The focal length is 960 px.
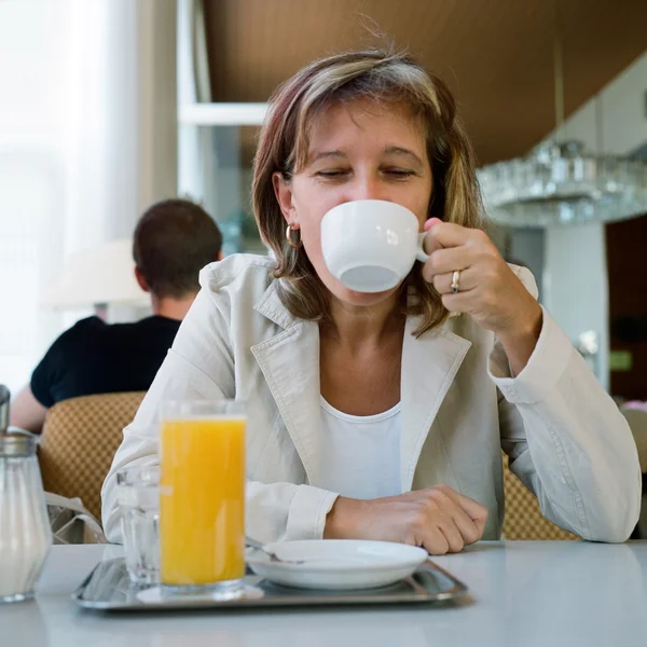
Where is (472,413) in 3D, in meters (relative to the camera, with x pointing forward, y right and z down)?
(1.29, 0.20, 0.12)

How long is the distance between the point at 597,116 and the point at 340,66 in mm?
7365

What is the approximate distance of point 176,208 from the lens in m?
2.62

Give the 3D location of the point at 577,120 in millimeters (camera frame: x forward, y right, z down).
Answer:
(8586, 2266, -1814)

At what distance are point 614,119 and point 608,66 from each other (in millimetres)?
578

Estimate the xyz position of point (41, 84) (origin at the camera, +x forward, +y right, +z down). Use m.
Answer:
(4.34, -1.27, -1.08)

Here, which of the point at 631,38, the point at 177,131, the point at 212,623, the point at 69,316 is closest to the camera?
the point at 212,623

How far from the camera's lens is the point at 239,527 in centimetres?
70

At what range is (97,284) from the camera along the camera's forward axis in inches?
122

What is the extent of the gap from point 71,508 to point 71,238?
2.82 m

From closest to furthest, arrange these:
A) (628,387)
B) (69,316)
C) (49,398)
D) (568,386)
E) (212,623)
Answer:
(212,623) → (568,386) → (49,398) → (69,316) → (628,387)

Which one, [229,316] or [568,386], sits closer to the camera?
[568,386]

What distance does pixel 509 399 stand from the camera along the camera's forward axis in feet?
3.37

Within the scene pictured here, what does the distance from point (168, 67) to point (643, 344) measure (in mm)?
5015

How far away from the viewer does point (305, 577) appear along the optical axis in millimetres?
694

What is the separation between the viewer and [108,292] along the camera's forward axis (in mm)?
3076

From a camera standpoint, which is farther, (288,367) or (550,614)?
(288,367)

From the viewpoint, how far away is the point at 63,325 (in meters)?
4.21

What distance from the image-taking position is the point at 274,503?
1.06 metres

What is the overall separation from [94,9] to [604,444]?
149 inches

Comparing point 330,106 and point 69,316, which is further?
point 69,316

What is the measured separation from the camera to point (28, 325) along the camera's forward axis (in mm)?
4156

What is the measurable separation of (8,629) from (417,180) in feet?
2.56
